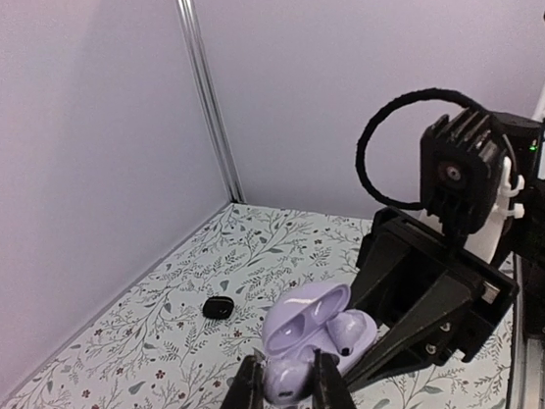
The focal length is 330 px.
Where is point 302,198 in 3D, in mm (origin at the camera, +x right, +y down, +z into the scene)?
(77, -15, 862)

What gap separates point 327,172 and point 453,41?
0.410 m

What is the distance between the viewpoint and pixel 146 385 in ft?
1.447

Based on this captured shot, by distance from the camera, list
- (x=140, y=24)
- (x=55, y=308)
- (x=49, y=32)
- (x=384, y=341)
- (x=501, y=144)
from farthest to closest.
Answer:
(x=140, y=24) > (x=55, y=308) > (x=49, y=32) > (x=384, y=341) > (x=501, y=144)

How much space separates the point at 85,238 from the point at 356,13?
27.35 inches

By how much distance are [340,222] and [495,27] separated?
20.10 inches

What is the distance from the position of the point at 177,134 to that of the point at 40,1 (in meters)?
0.453

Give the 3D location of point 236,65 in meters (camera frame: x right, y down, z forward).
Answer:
(-0.089, -0.338, 0.765)

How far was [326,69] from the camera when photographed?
25.67 inches

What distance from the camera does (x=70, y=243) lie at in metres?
0.575

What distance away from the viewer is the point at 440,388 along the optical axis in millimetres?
341

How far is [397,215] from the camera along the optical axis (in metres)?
0.197

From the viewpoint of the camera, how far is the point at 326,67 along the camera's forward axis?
25.62 inches

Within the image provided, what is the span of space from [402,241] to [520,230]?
150 mm

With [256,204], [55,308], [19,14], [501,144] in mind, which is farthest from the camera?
[256,204]

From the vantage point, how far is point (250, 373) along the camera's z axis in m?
0.082

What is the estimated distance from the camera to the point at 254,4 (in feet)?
2.155

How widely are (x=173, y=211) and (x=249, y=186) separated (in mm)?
242

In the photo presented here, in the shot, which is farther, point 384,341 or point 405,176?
point 405,176

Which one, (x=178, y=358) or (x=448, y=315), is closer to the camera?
(x=448, y=315)

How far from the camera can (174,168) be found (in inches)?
31.12

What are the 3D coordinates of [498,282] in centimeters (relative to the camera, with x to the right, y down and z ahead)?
(12.1, 4.3, 14.9)

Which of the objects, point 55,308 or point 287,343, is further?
point 55,308
